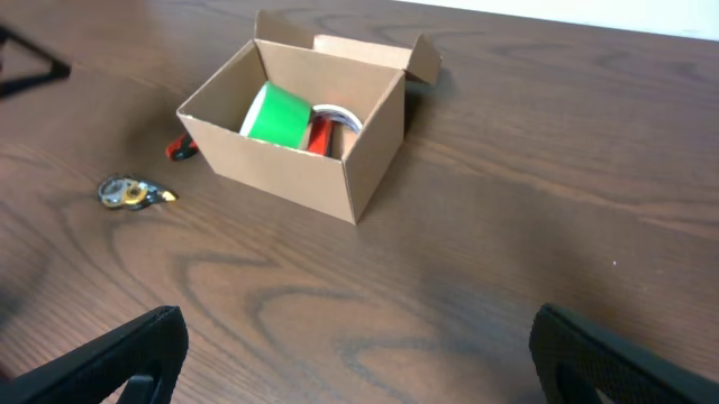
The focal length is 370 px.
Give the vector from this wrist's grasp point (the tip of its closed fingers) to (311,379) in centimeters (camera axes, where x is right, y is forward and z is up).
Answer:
(-3.6, 20.2, -11.2)

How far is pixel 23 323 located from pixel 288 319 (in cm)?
26.4

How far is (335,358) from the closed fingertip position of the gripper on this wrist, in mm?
232

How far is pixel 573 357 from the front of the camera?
77mm

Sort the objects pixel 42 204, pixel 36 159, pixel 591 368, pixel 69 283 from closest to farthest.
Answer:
pixel 591 368 < pixel 69 283 < pixel 42 204 < pixel 36 159

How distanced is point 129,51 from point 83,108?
152 mm

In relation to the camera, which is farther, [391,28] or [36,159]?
[391,28]

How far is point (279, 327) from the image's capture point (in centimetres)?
32.5

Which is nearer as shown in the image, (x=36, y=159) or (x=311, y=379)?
(x=311, y=379)

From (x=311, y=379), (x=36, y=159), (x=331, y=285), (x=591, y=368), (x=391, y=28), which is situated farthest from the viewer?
(x=391, y=28)

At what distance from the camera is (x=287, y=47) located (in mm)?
417

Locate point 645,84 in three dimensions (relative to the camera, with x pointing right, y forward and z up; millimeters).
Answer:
(368, 459, 147)

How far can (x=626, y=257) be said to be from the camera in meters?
0.33

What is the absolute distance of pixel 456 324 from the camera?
1.020 ft

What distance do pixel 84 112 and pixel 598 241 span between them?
692 mm

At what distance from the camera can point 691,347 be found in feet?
0.93

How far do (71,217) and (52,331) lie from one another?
0.464 ft

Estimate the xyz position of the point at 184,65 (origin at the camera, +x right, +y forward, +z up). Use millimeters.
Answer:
(-281, 593, 221)

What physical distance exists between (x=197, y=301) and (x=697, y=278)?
450 mm

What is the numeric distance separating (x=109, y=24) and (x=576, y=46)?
83.4cm

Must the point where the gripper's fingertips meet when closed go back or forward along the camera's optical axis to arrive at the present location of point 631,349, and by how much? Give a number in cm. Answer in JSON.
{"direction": "back", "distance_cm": 2.8}

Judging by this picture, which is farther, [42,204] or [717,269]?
[42,204]

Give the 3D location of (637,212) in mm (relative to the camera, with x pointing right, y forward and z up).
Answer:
(277, 355, -12)

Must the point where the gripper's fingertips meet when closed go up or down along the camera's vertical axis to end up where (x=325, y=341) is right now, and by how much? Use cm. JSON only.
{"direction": "down", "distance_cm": 8.7}

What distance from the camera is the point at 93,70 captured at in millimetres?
615

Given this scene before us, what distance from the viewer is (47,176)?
470 millimetres

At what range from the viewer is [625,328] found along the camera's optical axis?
0.968 feet
